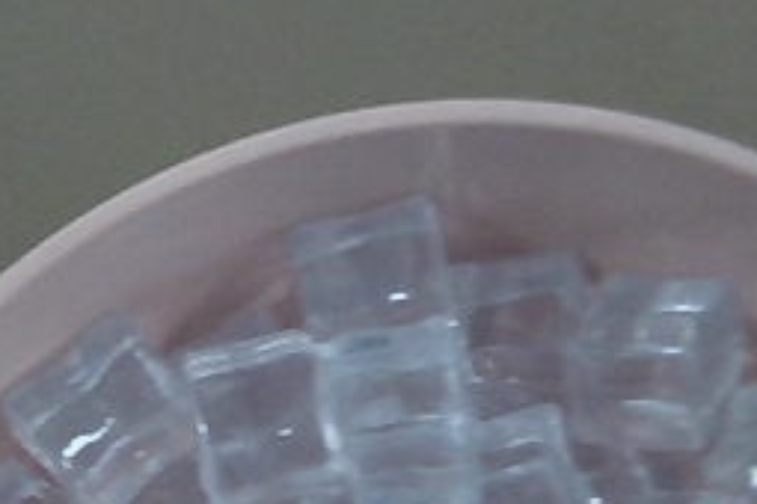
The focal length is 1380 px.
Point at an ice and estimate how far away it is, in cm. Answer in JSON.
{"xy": [102, 416], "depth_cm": 21.8}
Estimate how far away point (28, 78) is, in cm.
29.9
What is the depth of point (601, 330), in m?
0.23
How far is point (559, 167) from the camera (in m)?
0.21
